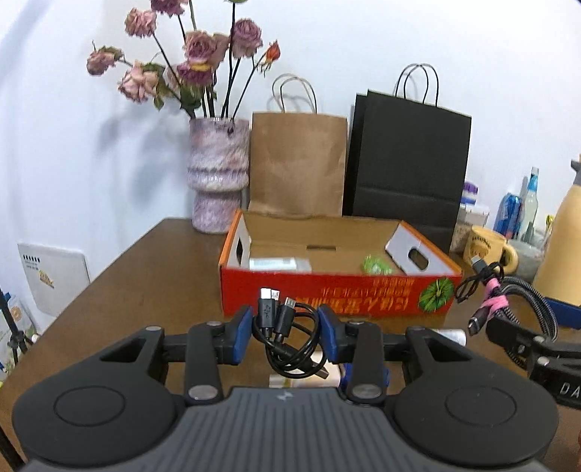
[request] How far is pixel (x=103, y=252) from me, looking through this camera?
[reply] Around 73.3 centimeters.
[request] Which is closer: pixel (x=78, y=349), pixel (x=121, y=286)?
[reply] Pixel (x=78, y=349).
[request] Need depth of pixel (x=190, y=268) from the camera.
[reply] Around 43.8 centimeters.
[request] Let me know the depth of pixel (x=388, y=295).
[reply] Around 33.7 centimeters.
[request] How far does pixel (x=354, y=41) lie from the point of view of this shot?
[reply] Around 52.9 centimeters.
